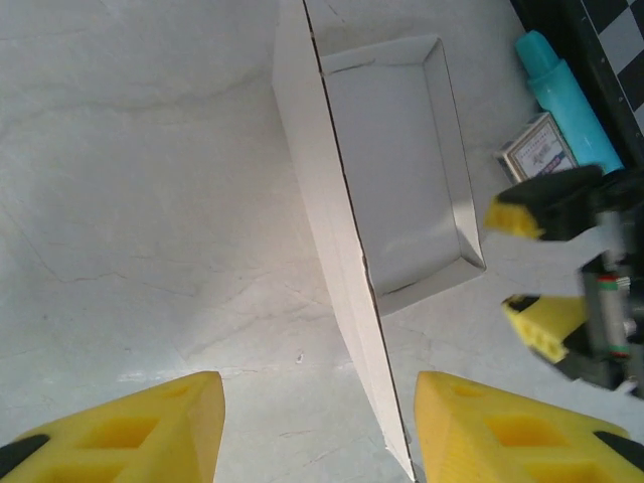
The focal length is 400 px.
the teal tube seen at (555, 88) sideways distance from gripper: right: 21.0 centimeters
move to the thin white cardboard paper box seen at (369, 120) in tool frame: right: 4.4 centimeters, up: 2.0 centimeters and forward: 26.9 centimeters
fingers-to-teal tube seen at (555, 88) vertical offset, tool frame: up: 4.4 centimeters
